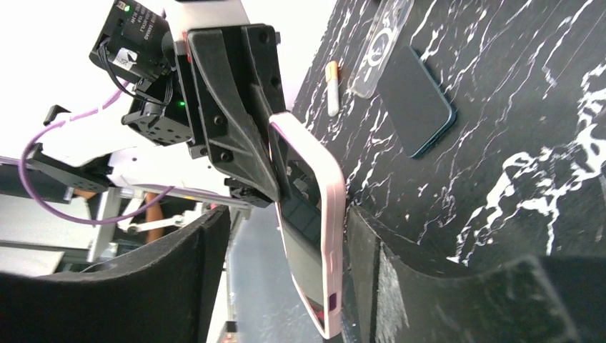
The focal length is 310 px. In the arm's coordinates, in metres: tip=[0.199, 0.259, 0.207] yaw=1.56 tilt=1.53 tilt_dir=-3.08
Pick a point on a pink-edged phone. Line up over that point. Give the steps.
Pink-edged phone: pixel (310, 206)
Spot straight below the gripper: (324, 219)
Error right in the picture: about -0.009 m
Error up in the picture: about 0.011 m
Picture right, in the arm's axes = (cos(yaw), sin(yaw)) = (cos(1.56), sin(1.56)) = (0.011, 1.000)
Picture up, in the arm's axes = (-sin(yaw), cos(yaw)) = (-1.000, 0.011)
Move = error right * picture right + error up * picture up = -0.009 * (0.011, 1.000) + 0.011 * (-1.000, 0.011) = (-0.011, -0.009) m
New position = tip + move = (0.199, 0.259) + (-0.011, -0.009) = (0.188, 0.250) m
Length of the move = sqrt((-0.011)^2 + (-0.009)^2) = 0.014 m
Lined up already (within 0.02 m)? 0.014 < 0.02, so yes
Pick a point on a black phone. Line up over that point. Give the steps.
Black phone: pixel (417, 106)
Spot straight below the gripper: (324, 219)
Error right in the picture: about -0.035 m (measured in the arm's xy plane; from this camera angle, the point appears right of the landing spot)
Error up in the picture: about 0.192 m
Picture right, in the arm's axes = (cos(yaw), sin(yaw)) = (cos(1.56), sin(1.56)) = (0.011, 1.000)
Picture up, in the arm's axes = (-sin(yaw), cos(yaw)) = (-1.000, 0.011)
Move = error right * picture right + error up * picture up = -0.035 * (0.011, 1.000) + 0.192 * (-1.000, 0.011) = (-0.192, -0.033) m
New position = tip + move = (0.199, 0.259) + (-0.192, -0.033) = (0.007, 0.226) m
Length of the move = sqrt((-0.192)^2 + (-0.033)^2) = 0.195 m
Lined up already (within 0.02 m)? 0.195 >= 0.02, so no
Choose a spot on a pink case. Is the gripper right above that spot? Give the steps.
Pink case: pixel (312, 151)
Spot straight below the gripper: (324, 219)
Error right in the picture: about 0.023 m (measured in the arm's xy plane; from this camera angle, the point appears left of the landing spot)
Error up in the picture: about 0.020 m
Picture right, in the arm's axes = (cos(yaw), sin(yaw)) = (cos(1.56), sin(1.56)) = (0.011, 1.000)
Picture up, in the arm's axes = (-sin(yaw), cos(yaw)) = (-1.000, 0.011)
Move = error right * picture right + error up * picture up = 0.023 * (0.011, 1.000) + 0.020 * (-1.000, 0.011) = (-0.020, 0.023) m
New position = tip + move = (0.199, 0.259) + (-0.020, 0.023) = (0.179, 0.282) m
Length of the move = sqrt((-0.020)^2 + 0.023^2) = 0.030 m
Lined up (within 0.02 m)? 0.030 >= 0.02, so no
